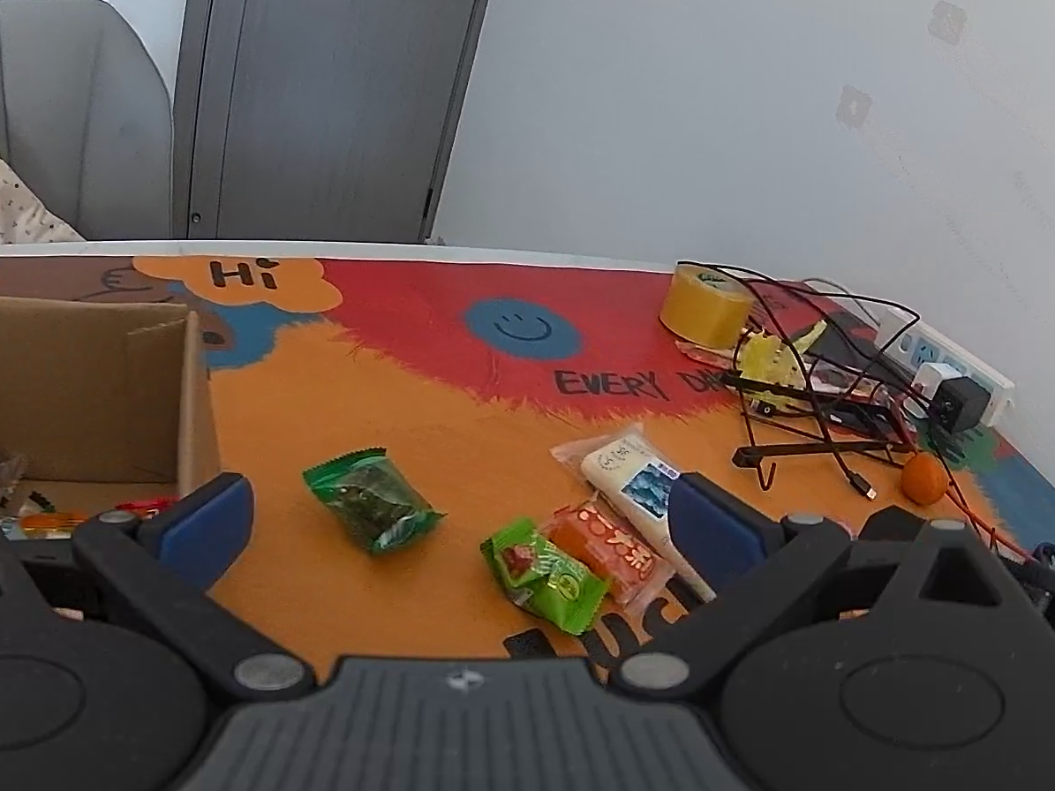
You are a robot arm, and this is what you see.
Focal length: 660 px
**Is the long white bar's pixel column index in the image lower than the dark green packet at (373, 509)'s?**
no

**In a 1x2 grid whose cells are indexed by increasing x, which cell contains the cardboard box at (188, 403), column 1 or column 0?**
column 0

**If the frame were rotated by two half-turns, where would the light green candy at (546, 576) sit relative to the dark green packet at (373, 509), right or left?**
right

